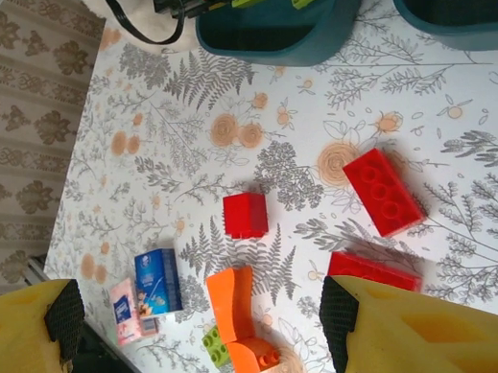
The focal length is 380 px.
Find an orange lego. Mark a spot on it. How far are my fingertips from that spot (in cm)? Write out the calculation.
Where the fingertips would meet: pixel (202, 294), depth ≈ 9.3 cm
Orange lego: pixel (229, 287), depth ≈ 36.2 cm
Ahead = object depth - fingertip depth = 36.2 - 9.3 = 26.9 cm
Right of the fingertips ≈ 3.0 cm
Down from the fingertips ≈ 9.5 cm
Straight-line distance = √(ahead² + right² + down²) = √(26.9² + 3.0² + 9.5²) = 28.7 cm
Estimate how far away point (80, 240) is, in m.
0.62
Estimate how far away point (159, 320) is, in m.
0.46
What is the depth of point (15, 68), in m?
0.67
